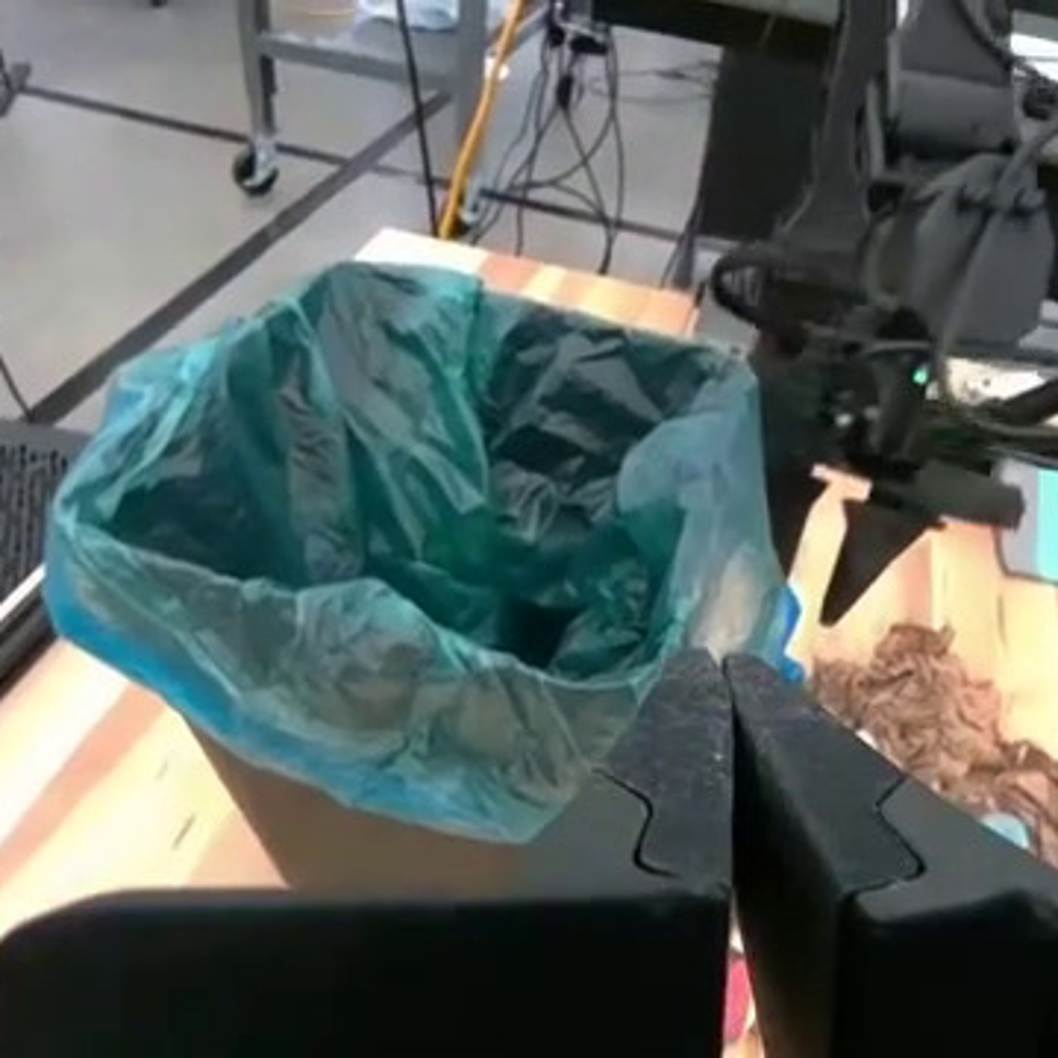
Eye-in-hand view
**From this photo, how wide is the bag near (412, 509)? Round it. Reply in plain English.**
Somewhere near 24 centimetres.

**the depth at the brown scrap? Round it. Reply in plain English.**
Roughly 58 centimetres.

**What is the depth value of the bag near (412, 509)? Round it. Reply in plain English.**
I'd estimate 40 centimetres.

